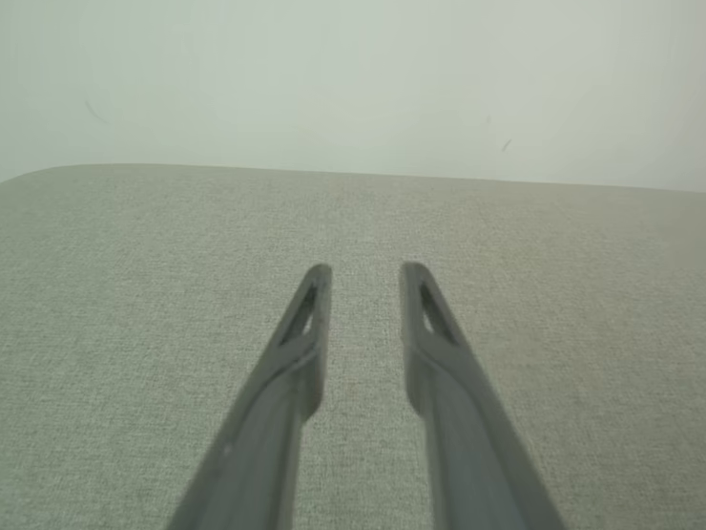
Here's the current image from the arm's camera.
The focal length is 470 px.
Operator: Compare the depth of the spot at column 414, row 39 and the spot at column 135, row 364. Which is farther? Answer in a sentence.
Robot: Measured from the camera, the farther of the spot at column 414, row 39 and the spot at column 135, row 364 is the spot at column 414, row 39.
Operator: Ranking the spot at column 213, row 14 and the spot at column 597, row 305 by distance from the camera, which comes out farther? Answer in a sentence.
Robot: Of the spot at column 213, row 14 and the spot at column 597, row 305, the one farther from the camera is the spot at column 213, row 14.
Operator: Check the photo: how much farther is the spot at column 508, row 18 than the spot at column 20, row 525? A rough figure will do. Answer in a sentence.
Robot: With the spot at column 20, row 525 set to zero depth, the spot at column 508, row 18 sits at 407 millimetres.
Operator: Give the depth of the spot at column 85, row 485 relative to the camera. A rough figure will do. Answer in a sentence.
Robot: The range from the camera to the spot at column 85, row 485 is 203 millimetres.
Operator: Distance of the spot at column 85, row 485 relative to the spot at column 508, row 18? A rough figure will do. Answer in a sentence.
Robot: The vector from the spot at column 508, row 18 to the spot at column 85, row 485 has a length of 661 millimetres.
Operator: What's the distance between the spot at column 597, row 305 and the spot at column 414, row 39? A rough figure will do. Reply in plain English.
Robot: Straight-line distance, the spot at column 597, row 305 to the spot at column 414, row 39: 450 millimetres.
